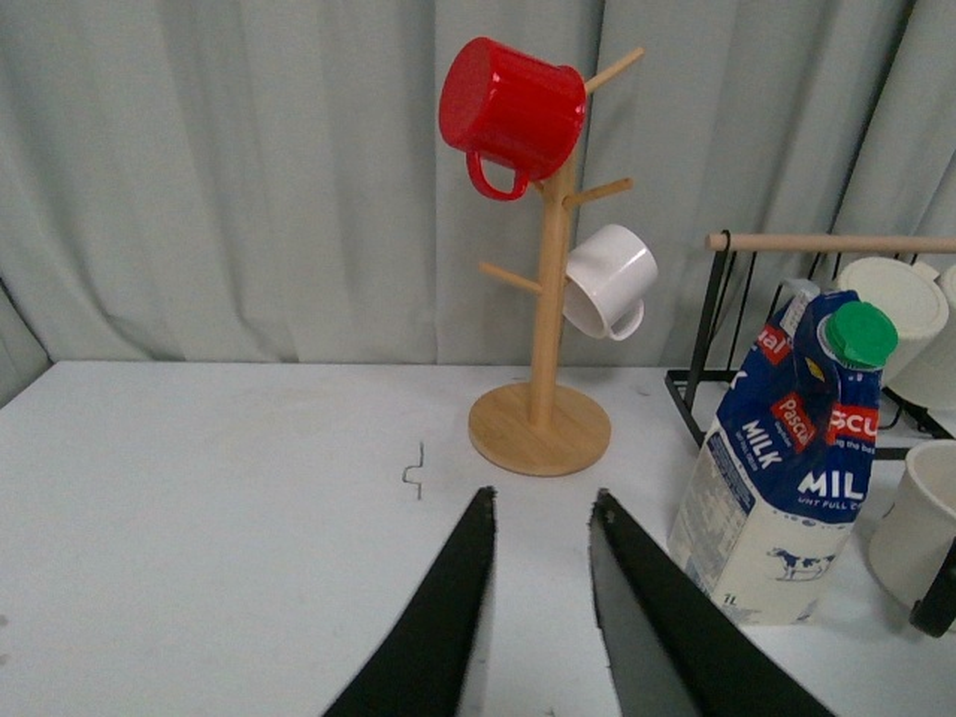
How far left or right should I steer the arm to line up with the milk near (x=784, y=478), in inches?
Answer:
5.7 in right
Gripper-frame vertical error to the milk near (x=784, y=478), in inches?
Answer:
5.0 in down
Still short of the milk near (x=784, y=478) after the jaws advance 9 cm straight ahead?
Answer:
yes
